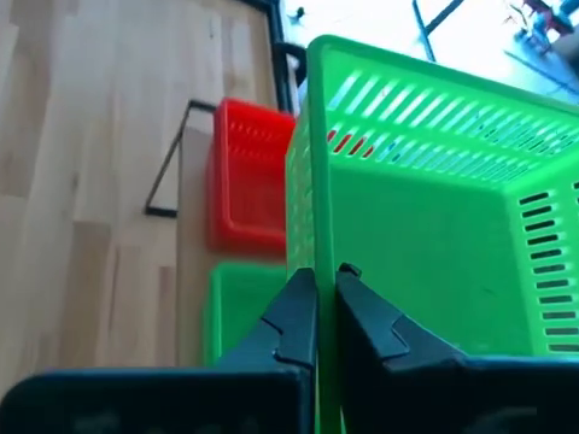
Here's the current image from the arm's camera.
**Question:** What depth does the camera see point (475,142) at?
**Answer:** 18.8 centimetres

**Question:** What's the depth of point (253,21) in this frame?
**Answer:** 72.8 centimetres

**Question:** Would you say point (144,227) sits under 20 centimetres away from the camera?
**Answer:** no

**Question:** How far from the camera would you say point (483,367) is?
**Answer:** 3.7 centimetres

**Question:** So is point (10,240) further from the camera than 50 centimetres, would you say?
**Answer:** no

